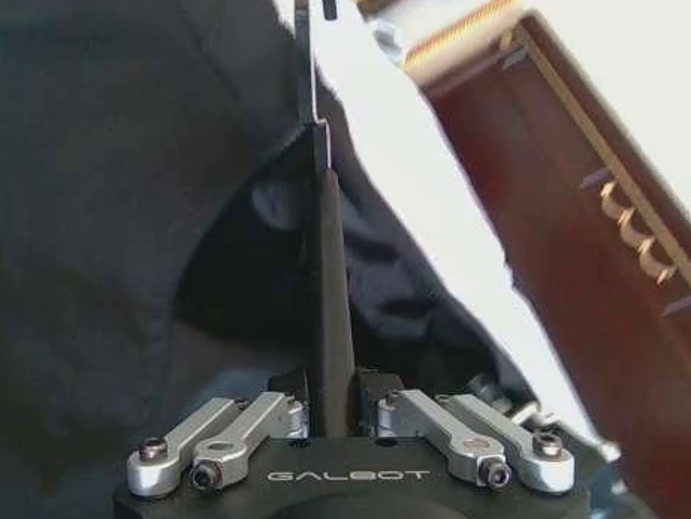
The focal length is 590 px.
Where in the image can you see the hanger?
(328,289)

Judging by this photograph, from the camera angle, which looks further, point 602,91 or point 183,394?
point 602,91

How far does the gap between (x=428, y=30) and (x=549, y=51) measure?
0.611 meters

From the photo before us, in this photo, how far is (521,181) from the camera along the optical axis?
2132 millimetres

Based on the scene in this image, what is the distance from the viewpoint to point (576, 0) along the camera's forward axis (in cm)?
235.2

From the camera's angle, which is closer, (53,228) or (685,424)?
(53,228)

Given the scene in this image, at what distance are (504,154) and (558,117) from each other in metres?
0.220

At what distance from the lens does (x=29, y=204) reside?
0.211m

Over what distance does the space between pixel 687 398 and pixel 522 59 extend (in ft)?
4.362

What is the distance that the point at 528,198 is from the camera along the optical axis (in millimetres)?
2097

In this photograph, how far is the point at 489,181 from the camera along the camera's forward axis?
218.9 cm

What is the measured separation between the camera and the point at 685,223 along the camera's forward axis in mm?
1830

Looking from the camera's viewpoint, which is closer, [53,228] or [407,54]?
[53,228]

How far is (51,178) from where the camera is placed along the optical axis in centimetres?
21.8

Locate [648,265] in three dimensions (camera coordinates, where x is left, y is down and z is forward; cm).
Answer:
(-90.7, 1.7, 184.4)

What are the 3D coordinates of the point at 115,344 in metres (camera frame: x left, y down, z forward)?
(0.094, 0.035, 0.235)

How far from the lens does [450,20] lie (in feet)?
8.558

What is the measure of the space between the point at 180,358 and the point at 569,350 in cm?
178.0
